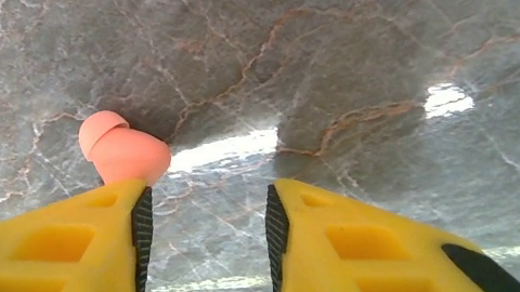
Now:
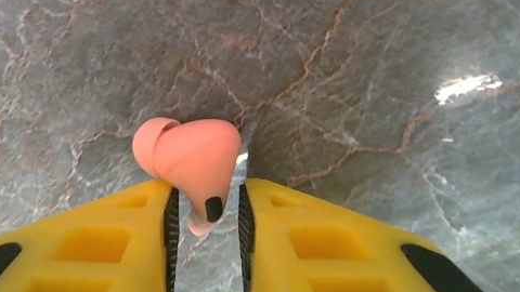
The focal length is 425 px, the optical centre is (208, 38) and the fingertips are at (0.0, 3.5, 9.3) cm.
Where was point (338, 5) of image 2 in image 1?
[273, 22]
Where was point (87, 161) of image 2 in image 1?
[47, 139]
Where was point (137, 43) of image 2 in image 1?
[99, 38]
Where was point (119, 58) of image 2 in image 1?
[83, 49]
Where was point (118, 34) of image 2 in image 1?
[84, 27]
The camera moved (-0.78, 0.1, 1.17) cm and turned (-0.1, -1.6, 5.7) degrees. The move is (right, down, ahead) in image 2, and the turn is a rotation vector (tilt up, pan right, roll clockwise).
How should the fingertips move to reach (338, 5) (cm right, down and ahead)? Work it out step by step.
Match in image 1: (273, 22)
Lens distortion: small
Corrected for the turn = (273, 22) rotated by (0.1, 1.6, -5.7) degrees = (283, 14)
Parallax in x = 283 - 338 = -55 px
Pixels from centre = 283 - 208 = 75 px
Depth = (focal length × move right - pixels from centre × move ahead) / parallax = (425 × (-0.78) - 75 × 1.17) / (-55) = (-331.5 - 87.75) / (-55) = -419.25 / (-55) = 7.6 cm
Right of the camera = (x - centre x) × depth / focal length = (338 - 208) × 7.6 / 425 = 2.3 cm
Down from the camera = (y - centre y) × depth / focal length = (5 - 38) × 7.6 / 425 = -0.6 cm
From the fingertips = (right, down, depth) - fingertips = (2.3, -0.6, 7.6) - (0.0, 3.5, 9.3) = (2.3, -4.1, -1.7) cm
Between the fingers? no
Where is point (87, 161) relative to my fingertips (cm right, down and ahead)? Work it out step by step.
Match in image 1: (47, 139)
Lens distortion: small
Corrected for the turn = (47, 139) rotated by (0.1, 1.6, -5.7) degrees = (71, 152)
Parallax in x = 71 - 87 = -16 px
Pixels from centre = 71 - 208 = -137 px
Depth = (focal length × move right - pixels from centre × move ahead) / parallax = (425 × (-0.78) - (-137) × 1.17) / (-16) = (-331.5 - (-160.29)) / (-16) = -171.21 / (-16) = 10.7 cm
Right of the camera = (x - centre x) × depth / focal length = (87 - 208) × 10.7 / 425 = -3.0 cm
Down from the camera = (y - centre y) × depth / focal length = (161 - 38) × 10.7 / 425 = 3.1 cm
From the fingertips = (right, down, depth) - fingertips = (-3.0, 3.1, 10.7) - (0.0, 3.5, 9.3) = (-3.0, -0.4, 1.4) cm
Between the fingers? maybe
